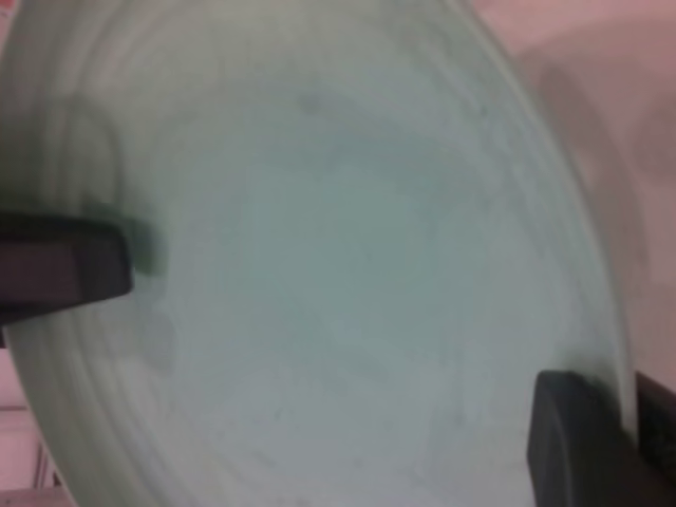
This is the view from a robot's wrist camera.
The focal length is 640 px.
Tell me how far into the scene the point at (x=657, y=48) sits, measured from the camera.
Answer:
Depth: 7.2 in.
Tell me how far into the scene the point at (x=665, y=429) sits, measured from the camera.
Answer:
Depth: 4.2 in.
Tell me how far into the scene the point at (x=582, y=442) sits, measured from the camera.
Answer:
Depth: 3.8 in.
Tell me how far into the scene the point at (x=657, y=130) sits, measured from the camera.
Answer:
Depth: 7.2 in.
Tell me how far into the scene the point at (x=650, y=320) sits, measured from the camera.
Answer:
Depth: 7.1 in.
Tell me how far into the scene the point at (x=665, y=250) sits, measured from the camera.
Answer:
Depth: 7.0 in.
